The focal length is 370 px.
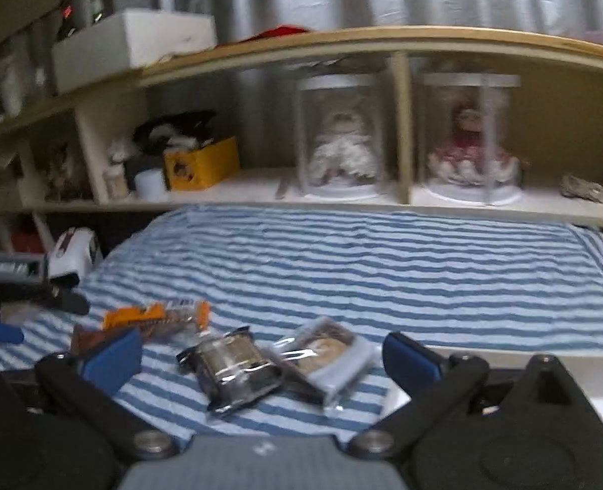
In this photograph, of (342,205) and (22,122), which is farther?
(22,122)

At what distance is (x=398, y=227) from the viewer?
1.779 ft

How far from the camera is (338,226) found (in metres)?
0.559

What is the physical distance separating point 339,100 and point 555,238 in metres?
0.417

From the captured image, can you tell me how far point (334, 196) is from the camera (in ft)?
2.118

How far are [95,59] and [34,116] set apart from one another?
1.072 feet

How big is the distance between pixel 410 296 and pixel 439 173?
0.296 metres

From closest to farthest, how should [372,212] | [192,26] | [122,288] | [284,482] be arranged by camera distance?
[284,482]
[122,288]
[372,212]
[192,26]

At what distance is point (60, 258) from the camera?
62.3 cm

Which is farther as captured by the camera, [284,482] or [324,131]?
[324,131]

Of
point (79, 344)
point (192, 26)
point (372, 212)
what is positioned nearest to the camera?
point (79, 344)

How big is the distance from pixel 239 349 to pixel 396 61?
1.474 ft

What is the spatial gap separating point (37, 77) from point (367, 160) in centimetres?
90.5

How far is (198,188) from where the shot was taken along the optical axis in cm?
78.1

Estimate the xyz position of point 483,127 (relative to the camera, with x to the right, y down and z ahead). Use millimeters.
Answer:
(289, -182, 518)

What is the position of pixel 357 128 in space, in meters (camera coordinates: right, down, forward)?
(0.098, -0.198, 0.617)

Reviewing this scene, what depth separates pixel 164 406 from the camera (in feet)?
0.980

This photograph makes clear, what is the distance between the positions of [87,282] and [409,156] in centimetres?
51.8

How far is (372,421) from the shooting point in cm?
28.5

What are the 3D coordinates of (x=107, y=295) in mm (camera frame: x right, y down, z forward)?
(-252, 66, 438)

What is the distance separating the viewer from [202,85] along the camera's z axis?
0.915 metres

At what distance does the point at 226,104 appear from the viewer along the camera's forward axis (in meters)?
0.917

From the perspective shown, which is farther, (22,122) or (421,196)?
(22,122)
